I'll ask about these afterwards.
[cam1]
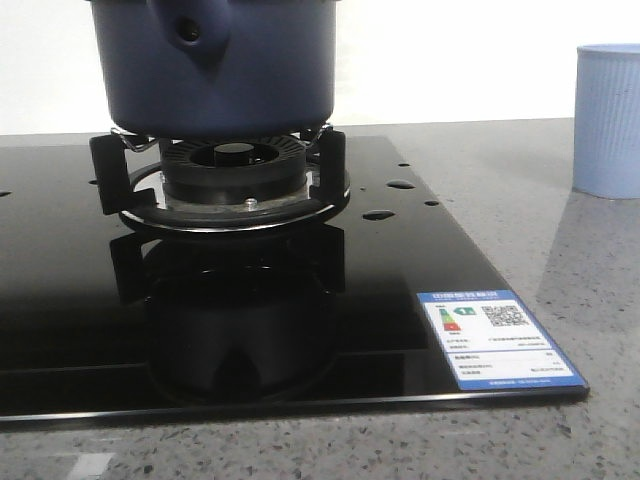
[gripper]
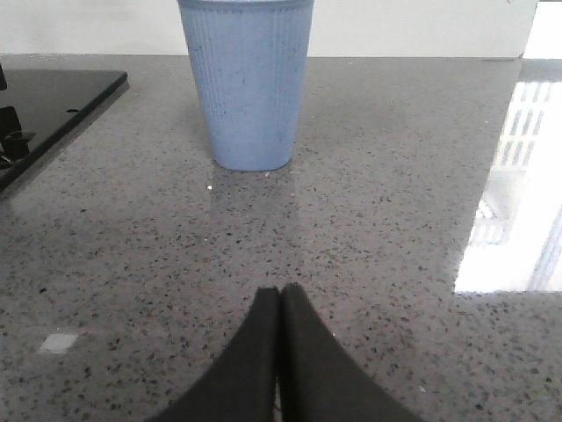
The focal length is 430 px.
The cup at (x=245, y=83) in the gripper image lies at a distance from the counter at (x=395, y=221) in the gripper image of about 0.12 m.
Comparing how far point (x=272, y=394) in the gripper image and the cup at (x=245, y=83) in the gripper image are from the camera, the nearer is point (x=272, y=394) in the gripper image.
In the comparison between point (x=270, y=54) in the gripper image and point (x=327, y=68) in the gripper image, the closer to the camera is point (x=270, y=54) in the gripper image.
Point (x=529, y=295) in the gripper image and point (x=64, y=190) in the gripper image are 0.26 m apart.
